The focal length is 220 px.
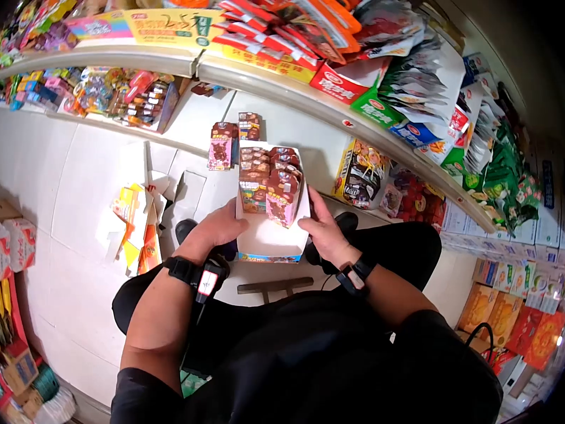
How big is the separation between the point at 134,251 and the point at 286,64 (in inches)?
31.02

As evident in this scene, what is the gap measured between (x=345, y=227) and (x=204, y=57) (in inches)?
30.42

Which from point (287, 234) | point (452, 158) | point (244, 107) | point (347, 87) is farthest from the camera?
point (244, 107)

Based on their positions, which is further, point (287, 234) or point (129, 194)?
point (129, 194)

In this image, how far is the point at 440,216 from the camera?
0.71 meters

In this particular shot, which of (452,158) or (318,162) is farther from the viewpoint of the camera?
(318,162)

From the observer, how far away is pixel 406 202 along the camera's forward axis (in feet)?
2.29

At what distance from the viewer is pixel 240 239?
47.3 centimetres

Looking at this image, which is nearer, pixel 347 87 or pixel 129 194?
pixel 347 87

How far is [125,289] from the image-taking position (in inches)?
12.99

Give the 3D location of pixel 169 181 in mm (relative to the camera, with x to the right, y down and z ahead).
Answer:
(-429, -120, 749)

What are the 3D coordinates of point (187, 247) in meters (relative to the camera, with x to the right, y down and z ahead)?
(-0.155, 0.058, 0.327)

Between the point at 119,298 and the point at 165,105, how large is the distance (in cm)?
53.5

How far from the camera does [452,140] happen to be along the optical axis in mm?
287

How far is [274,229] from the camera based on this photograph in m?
0.50

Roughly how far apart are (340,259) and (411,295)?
0.16m

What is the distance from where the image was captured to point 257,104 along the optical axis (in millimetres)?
653

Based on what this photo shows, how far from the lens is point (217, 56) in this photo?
0.24 m

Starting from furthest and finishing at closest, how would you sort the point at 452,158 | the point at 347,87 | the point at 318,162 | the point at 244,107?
the point at 318,162 > the point at 244,107 > the point at 452,158 > the point at 347,87

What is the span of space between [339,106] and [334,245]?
0.821 ft

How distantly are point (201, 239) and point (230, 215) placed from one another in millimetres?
83

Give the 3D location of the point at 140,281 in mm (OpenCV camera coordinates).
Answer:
(-294, 145, 365)

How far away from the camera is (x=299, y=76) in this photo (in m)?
0.27
